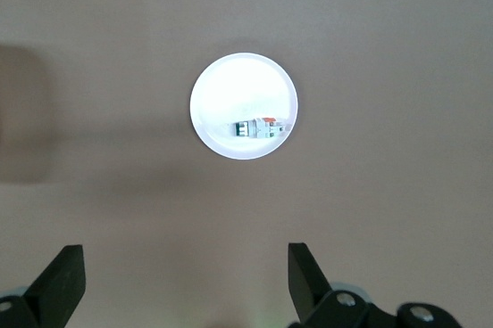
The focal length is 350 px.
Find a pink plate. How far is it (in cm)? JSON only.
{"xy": [221, 93], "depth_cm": 60.5}
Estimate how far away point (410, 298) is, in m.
0.662
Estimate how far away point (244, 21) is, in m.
0.589
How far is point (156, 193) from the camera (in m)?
0.642
